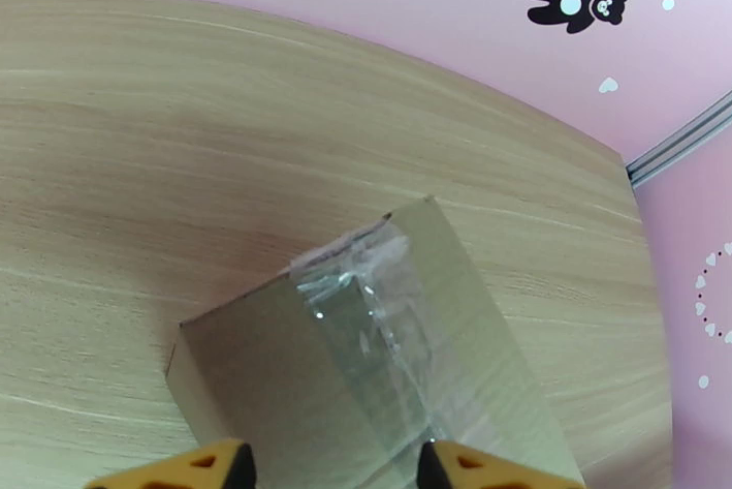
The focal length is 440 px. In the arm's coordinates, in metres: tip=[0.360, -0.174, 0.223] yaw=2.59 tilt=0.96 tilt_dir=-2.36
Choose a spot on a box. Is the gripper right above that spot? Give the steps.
Box: pixel (326, 377)
Spot straight below the gripper: (286, 449)
Gap right in the image: about 0.014 m
Gap up in the image: about 0.026 m
Image right, in the arm's axes = (cos(yaw), sin(yaw)) = (cos(2.59), sin(2.59)) = (-0.852, 0.524)
Image up, in the arm's axes = (-sin(yaw), cos(yaw)) = (-0.524, -0.852)
Move = gap right * image right + gap up * image up = 0.014 * (-0.852, 0.524) + 0.026 * (-0.524, -0.852) = (-0.026, -0.015) m
Target = tip + move = (0.360, -0.174) + (-0.026, -0.015) = (0.334, -0.189) m
Distance to move = sqrt((-0.026)^2 + (-0.015)^2) = 0.030 m
Lined up (within 0.02 m)? 0.030 >= 0.02, so no
